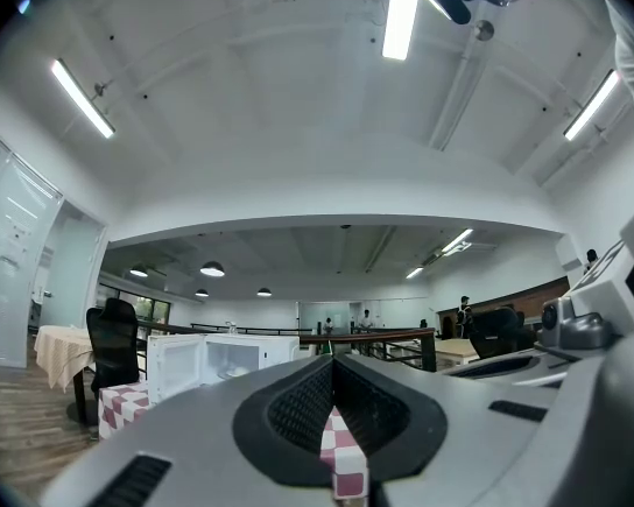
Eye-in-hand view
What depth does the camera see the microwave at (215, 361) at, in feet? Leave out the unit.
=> 2.5
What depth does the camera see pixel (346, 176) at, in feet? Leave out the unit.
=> 6.4
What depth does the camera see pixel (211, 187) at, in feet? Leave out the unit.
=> 7.0
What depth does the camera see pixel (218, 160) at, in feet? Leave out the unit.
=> 7.6
